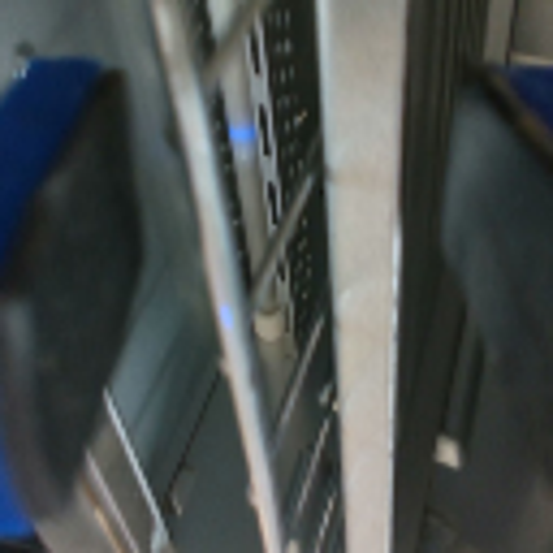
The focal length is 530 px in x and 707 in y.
### At what distance from the camera does the spot at pixel (x=464, y=429) appear, in mm? No need to be exact. Answer in JSON.
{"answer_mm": 203}

### Give an estimate of the distance between the spot at pixel (x=490, y=498) and the spot at pixel (x=464, y=529). (in mm) No need to be exact. Answer in JSON.
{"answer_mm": 13}

### Estimate how far from the lens the spot at pixel (x=464, y=434) is. (in mm) No need to be exact. Answer in JSON.
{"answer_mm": 203}

### Tell me the distance between the spot at pixel (x=464, y=434) and the spot at pixel (x=507, y=529). (in mm) No need to be exact. Answer in JSON.
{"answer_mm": 28}

### What depth does the camera see the spot at pixel (x=460, y=386) at, in mm? No need to be exact. Answer in JSON.
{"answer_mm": 211}

### What distance separates the spot at pixel (x=507, y=529) from the camera, in mm? No need to be exact. Answer in JSON.
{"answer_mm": 186}

### Could you estimate how far the spot at pixel (x=434, y=490) is from the camera, in mm? No need to be exact. Answer in JSON.
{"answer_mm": 194}

### What depth would a depth sensor at the camera report for the spot at pixel (x=464, y=529), in mm? No need to be exact. Answer in JSON.
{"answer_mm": 188}

